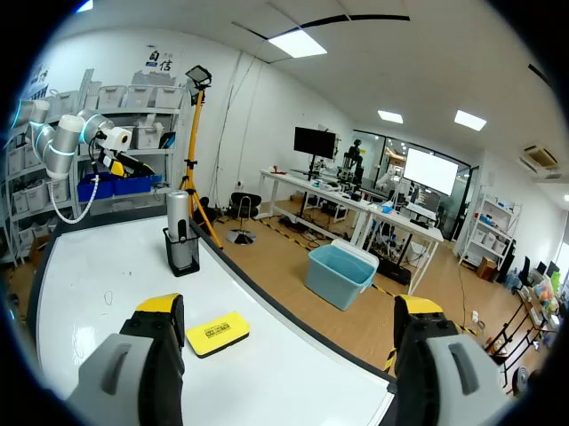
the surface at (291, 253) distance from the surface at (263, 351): 6.1 feet
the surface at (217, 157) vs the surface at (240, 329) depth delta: 7.4 feet
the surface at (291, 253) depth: 6.9 feet
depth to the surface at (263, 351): 0.9 feet
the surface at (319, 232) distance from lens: 8.4 feet
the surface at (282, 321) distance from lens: 1.1 feet
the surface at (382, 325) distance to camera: 4.0 feet
